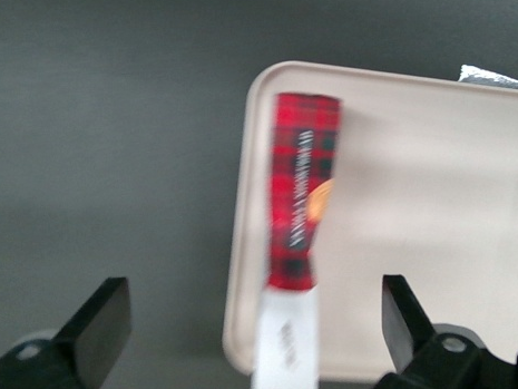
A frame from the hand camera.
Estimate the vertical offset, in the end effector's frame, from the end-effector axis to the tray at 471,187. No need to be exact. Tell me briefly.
Move 25 millimetres down.
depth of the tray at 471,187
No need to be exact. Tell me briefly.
I'd say 380 millimetres.
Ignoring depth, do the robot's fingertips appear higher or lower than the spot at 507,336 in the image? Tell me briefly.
The robot's fingertips are higher in the image.
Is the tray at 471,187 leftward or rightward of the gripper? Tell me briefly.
Right, judging by the image.
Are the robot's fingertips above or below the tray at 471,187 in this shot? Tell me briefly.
In the shot, the robot's fingertips are below the tray at 471,187.
